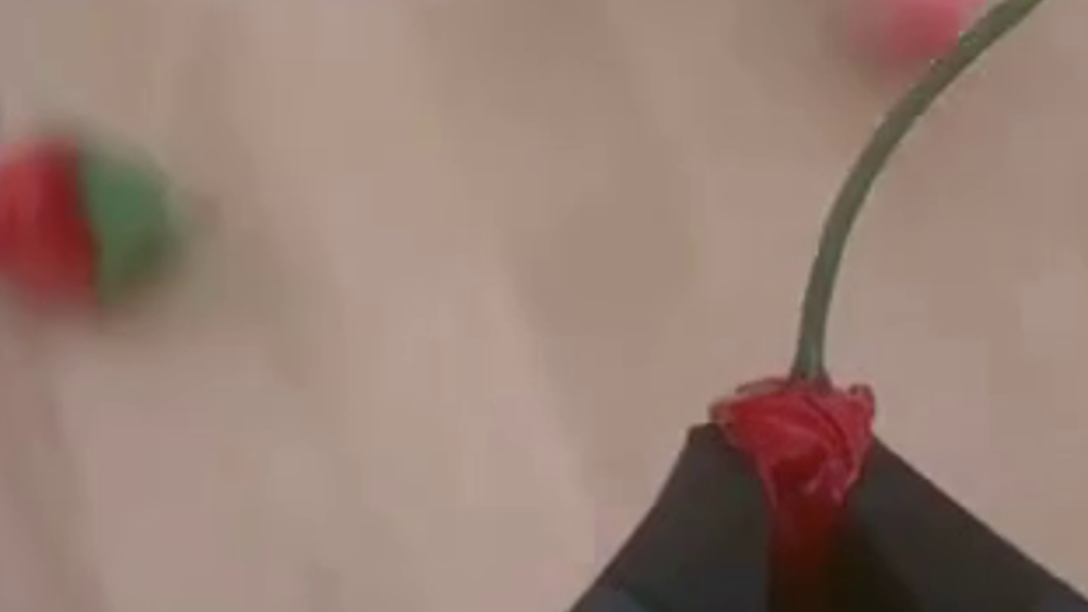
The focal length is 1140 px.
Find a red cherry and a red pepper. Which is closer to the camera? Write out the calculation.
Red cherry: at (26, 232), depth ≈ 21.8 cm
Red pepper: at (795, 421), depth ≈ 9.7 cm
Compare the depths: 9.7 < 21.8
Answer: red pepper
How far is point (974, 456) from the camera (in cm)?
26.6
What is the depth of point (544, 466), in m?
0.245
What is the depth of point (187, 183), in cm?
25.7
